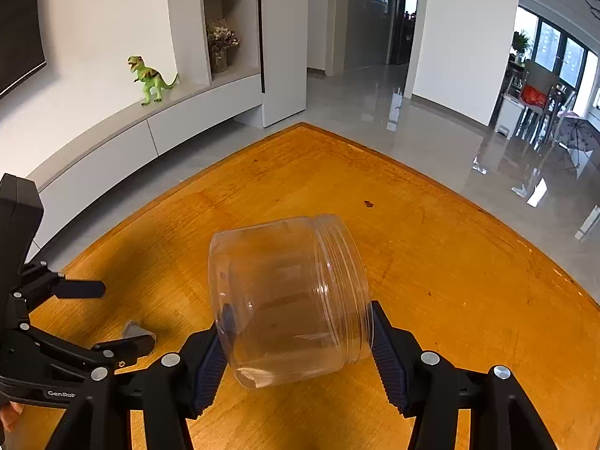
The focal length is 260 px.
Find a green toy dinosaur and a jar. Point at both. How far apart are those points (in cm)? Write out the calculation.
Green toy dinosaur: pixel (151, 79), depth: about 79.2 cm
Jar: pixel (287, 283), depth: about 11.3 cm
Gap in the image plane: about 92.6 cm
Depth gap = 79.2 - 11.3 = 67.9 cm
Distance = sqrt(gap in the image plane^2 + depth gap^2) = sqrt(92.6^2 + 67.9^2) = 114.8 cm
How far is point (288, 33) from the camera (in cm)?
106.5
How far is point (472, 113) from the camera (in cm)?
183.0
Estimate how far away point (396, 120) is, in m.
1.612
